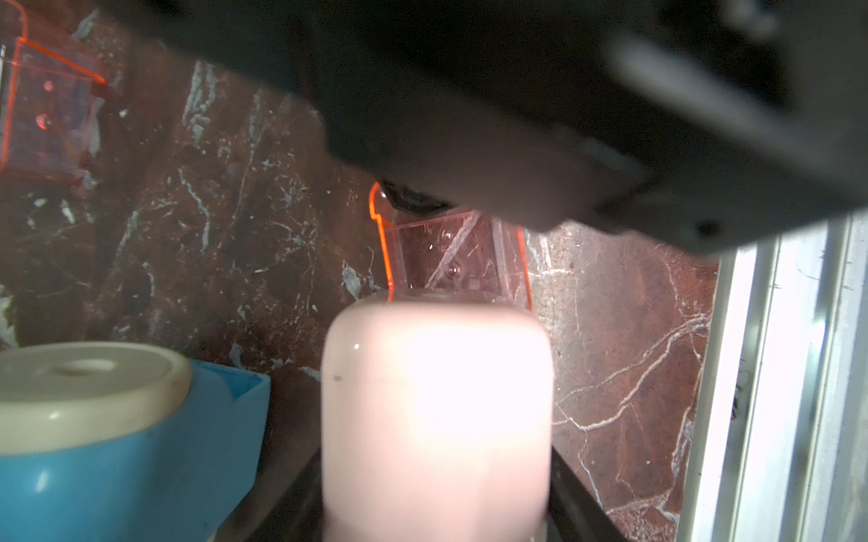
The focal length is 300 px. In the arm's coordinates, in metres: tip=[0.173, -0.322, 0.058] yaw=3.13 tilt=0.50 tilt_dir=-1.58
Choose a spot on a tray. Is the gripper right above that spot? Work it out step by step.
Tray: pixel (455, 258)
Going straight down, the gripper lands at: (434, 386)
Offset right in the picture ≈ 0.011 m
Offset up in the picture ≈ 0.056 m
Picture right, in the arm's axes = (cos(yaw), sin(yaw)) = (cos(3.13), sin(3.13)) = (-1.000, 0.012)
Picture up, in the arm's axes = (-sin(yaw), cos(yaw)) = (-0.012, -1.000)
Move = offset right × picture right + offset up × picture up = 0.011 × (-1.000, 0.012) + 0.056 × (-0.012, -1.000) = (-0.012, -0.056) m
New position = tip + move = (0.173, -0.322) + (-0.012, -0.056) = (0.161, -0.378) m
Distance to move = √((-0.012)² + (-0.056)²) = 0.057 m
Lined up (within 0.02 m)? 0.057 ≥ 0.02, so no
